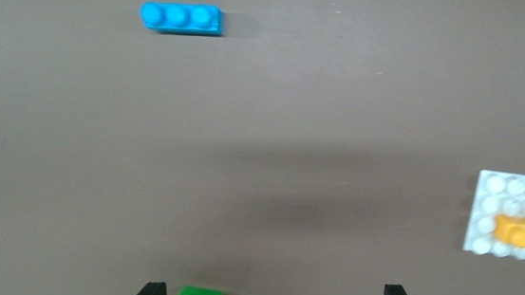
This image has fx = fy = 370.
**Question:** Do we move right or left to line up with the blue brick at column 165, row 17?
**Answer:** I'd say left.

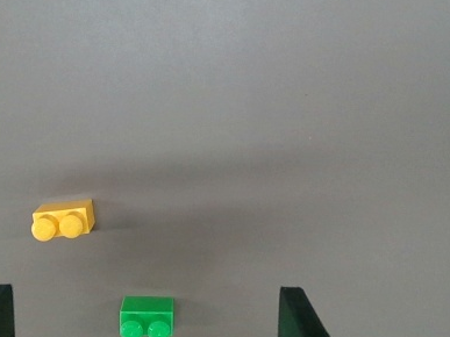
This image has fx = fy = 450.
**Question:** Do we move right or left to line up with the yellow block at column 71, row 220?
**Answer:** I'd say left.

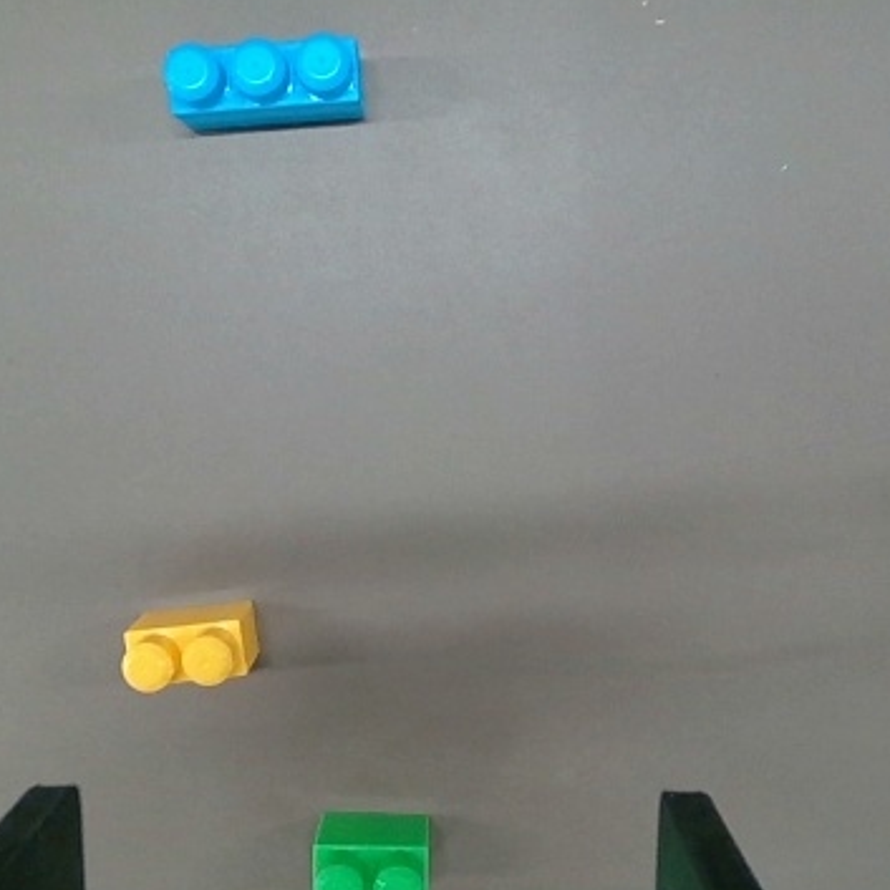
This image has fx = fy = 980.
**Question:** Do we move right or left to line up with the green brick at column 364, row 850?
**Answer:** I'd say left.

